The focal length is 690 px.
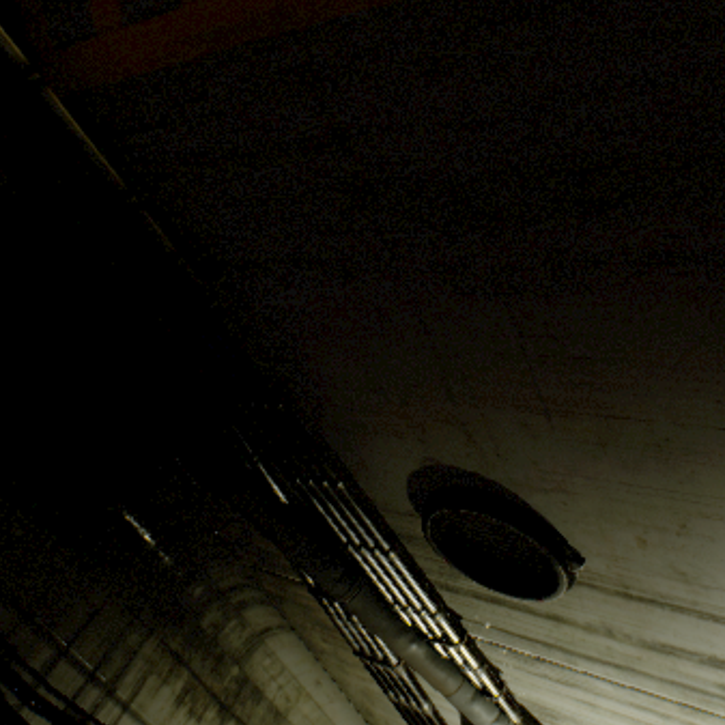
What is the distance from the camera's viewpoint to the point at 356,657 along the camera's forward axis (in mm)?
6318

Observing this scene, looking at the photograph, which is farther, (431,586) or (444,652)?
(444,652)

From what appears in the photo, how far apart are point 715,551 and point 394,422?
1.47 metres

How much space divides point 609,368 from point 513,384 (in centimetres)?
43

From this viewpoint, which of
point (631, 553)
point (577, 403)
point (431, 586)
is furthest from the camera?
point (431, 586)

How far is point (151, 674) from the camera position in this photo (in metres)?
6.02

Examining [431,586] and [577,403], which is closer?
[577,403]

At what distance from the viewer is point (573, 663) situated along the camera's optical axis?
4.29 meters

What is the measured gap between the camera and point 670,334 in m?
2.18

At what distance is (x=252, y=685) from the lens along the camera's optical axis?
6909 millimetres

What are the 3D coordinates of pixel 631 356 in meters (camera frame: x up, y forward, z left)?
(0.03, 2.33, -0.93)

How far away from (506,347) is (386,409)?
0.90m

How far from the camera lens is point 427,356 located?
2900mm

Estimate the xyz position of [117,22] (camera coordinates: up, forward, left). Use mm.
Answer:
(1244, 2413, 887)

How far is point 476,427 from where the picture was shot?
3.09 meters

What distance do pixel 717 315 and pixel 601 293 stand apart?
36 cm

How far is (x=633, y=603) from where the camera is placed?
3.48 metres

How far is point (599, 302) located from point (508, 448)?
3.37 ft

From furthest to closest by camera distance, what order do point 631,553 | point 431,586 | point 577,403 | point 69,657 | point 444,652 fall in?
point 69,657
point 444,652
point 431,586
point 631,553
point 577,403

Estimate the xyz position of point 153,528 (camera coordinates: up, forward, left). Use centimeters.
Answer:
(-122, 581, 159)

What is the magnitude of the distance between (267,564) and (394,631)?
4.73 ft

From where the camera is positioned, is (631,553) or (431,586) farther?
(431,586)

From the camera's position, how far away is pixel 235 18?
213 cm
